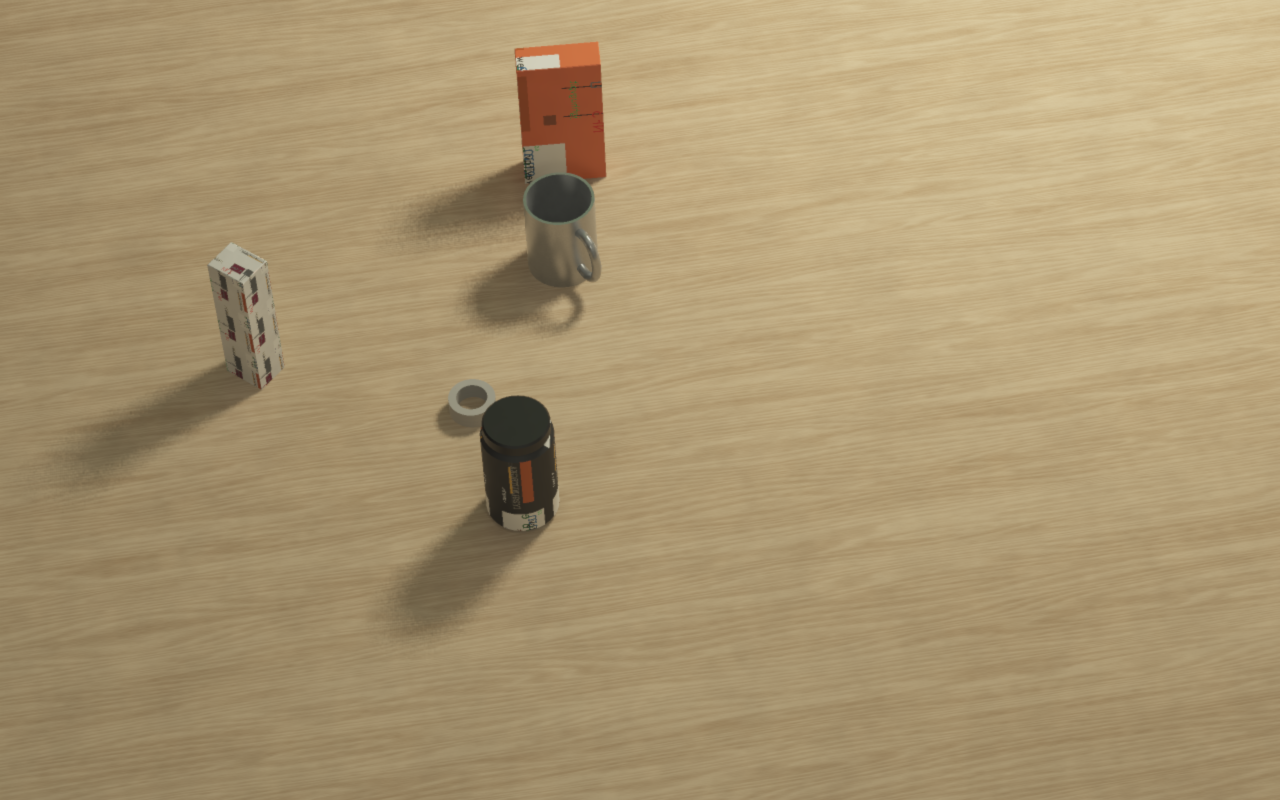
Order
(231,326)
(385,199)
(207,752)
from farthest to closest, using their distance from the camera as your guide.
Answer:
(385,199) > (231,326) > (207,752)

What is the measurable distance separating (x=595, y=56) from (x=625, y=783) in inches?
31.72

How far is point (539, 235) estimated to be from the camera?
11.353ft

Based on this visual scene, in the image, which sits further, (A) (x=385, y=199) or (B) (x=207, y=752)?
(A) (x=385, y=199)

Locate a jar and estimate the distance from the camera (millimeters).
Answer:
[519, 463], 3221 millimeters

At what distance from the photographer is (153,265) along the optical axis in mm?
3549

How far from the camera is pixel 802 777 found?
10.231ft

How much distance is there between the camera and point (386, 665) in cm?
321.2

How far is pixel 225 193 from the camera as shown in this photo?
3612 mm

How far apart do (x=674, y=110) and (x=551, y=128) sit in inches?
7.30

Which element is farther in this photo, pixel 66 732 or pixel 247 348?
pixel 247 348

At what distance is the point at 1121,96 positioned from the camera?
3.669 meters

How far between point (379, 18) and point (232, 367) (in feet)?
1.761

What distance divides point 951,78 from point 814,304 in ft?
1.198

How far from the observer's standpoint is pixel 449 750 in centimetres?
314.8

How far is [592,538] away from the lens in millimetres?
3302

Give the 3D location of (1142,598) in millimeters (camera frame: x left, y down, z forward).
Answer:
(-487, 192, 3238)

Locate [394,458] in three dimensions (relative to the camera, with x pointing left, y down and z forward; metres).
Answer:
(0.248, 0.059, 3.373)
